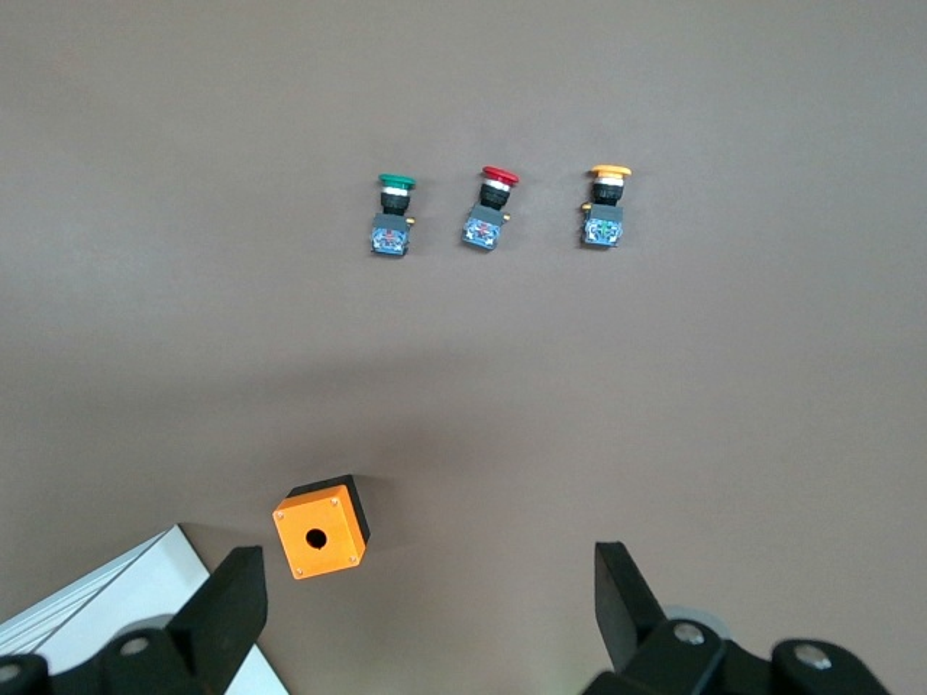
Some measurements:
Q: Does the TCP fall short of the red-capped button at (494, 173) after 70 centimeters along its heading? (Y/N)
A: N
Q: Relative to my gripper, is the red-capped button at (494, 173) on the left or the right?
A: right
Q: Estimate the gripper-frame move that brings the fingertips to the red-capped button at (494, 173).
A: right 4.1 centimeters, then up 18.6 centimeters, then forward 40.4 centimeters
